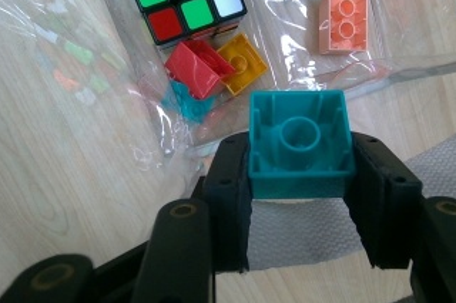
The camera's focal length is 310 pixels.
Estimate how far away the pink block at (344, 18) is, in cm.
23.1
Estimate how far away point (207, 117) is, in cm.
24.0
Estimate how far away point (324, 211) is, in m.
0.10
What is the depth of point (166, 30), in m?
0.17
